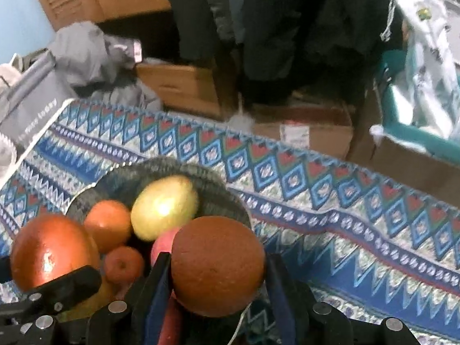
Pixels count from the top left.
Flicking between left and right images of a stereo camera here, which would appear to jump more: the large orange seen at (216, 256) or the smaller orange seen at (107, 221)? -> The large orange
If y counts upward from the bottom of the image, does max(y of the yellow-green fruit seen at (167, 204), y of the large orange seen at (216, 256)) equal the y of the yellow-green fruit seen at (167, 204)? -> Yes
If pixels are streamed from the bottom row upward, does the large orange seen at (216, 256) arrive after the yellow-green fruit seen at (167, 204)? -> No
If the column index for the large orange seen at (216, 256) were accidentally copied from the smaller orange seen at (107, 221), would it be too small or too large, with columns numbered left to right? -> Too small
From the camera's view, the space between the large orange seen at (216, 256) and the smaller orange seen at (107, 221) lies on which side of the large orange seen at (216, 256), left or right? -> Left
